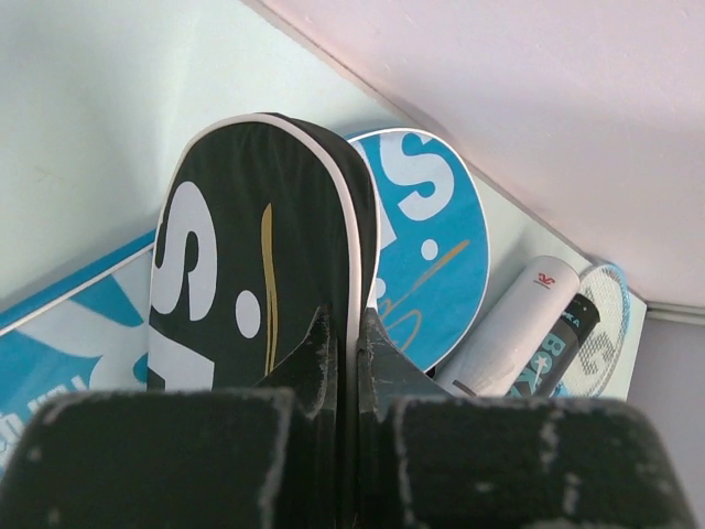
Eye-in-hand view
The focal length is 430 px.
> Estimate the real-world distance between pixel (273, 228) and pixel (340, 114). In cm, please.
24.9
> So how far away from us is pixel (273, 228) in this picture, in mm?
165
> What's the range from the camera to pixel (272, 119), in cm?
15.6
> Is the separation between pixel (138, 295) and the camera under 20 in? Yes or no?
yes
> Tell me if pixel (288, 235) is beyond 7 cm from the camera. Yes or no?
yes
